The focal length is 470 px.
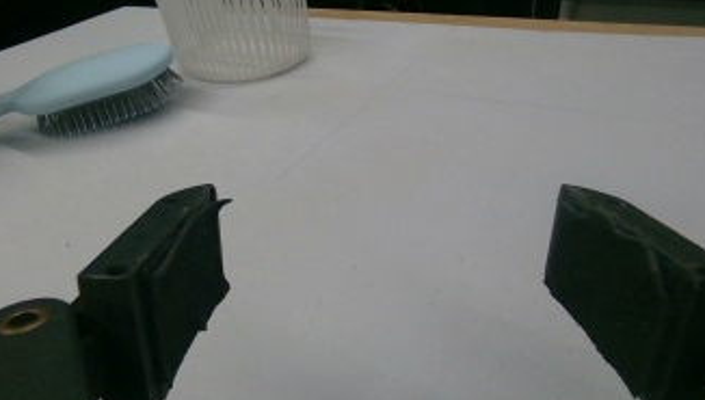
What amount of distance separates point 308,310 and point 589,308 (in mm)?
118

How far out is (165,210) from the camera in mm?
85

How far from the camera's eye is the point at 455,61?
15.01 inches

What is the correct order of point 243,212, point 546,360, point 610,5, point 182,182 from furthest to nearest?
point 610,5
point 182,182
point 243,212
point 546,360

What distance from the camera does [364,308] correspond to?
185 mm

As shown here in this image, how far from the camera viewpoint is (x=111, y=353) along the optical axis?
6.8 cm

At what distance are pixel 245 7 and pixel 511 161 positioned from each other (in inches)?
8.95

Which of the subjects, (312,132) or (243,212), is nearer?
(243,212)

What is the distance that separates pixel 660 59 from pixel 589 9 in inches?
55.34

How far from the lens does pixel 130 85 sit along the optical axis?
340 mm

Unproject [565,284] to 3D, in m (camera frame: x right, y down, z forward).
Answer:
(0.043, 0.017, 0.095)

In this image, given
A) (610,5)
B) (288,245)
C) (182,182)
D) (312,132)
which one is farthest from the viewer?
(610,5)

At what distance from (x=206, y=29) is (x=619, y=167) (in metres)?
0.302

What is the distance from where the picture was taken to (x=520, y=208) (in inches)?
8.86

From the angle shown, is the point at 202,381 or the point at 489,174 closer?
the point at 202,381

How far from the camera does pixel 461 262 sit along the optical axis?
0.200 meters

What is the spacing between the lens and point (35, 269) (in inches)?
8.80

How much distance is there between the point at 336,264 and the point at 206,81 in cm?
26.1

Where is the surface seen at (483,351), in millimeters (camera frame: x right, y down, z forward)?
(46, 53, 165)

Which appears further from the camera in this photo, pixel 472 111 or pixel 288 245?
pixel 472 111

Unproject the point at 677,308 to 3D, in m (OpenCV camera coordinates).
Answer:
(0.048, 0.016, 0.069)

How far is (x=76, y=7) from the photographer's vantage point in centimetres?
120.5

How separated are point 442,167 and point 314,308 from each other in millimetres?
115
